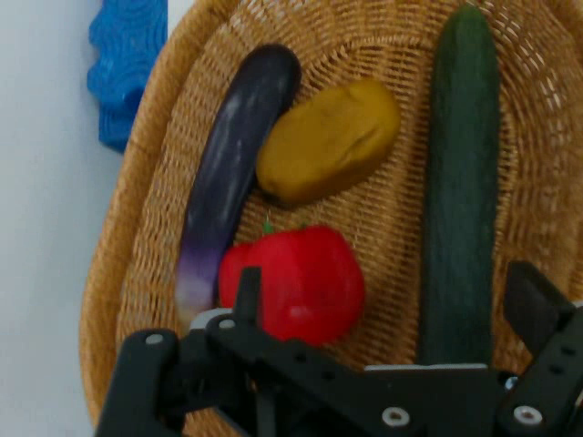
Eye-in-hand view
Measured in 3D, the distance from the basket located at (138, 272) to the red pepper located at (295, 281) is 10.9 centimeters.
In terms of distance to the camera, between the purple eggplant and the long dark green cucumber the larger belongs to the purple eggplant.
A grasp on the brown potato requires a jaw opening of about 5.9 centimeters.
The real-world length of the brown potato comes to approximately 9.5 centimeters.
